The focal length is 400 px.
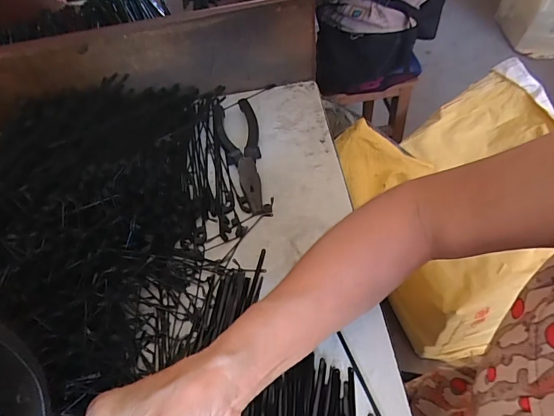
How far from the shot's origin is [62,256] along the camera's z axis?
34.8 centimetres

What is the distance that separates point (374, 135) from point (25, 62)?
0.55 m

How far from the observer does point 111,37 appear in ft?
1.63

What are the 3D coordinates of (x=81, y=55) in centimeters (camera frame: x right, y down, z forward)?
(-25.6, -20.0, 50.9)

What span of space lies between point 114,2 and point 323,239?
0.70 meters

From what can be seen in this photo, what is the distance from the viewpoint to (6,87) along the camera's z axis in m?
0.53

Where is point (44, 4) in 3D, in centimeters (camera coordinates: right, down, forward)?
(-46.3, -40.5, 76.5)

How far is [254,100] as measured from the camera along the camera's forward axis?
21.58 inches

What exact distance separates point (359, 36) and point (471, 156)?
0.39 m

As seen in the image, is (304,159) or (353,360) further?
(304,159)

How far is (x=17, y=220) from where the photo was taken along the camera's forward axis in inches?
14.95

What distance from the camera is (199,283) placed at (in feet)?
1.25

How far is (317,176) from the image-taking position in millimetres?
454

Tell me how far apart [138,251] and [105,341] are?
8.6 centimetres

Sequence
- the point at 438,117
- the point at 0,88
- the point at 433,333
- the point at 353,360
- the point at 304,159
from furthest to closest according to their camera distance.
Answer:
the point at 438,117, the point at 433,333, the point at 0,88, the point at 304,159, the point at 353,360

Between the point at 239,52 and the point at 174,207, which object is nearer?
the point at 174,207

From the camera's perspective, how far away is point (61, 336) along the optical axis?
316 mm

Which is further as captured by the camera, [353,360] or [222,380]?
[353,360]

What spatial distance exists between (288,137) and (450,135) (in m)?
0.63

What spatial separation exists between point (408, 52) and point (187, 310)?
2.815 ft

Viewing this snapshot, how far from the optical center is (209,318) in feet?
1.17

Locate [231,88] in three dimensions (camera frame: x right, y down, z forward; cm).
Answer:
(-6.5, -17.2, 57.3)

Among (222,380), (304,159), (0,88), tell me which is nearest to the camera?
(222,380)
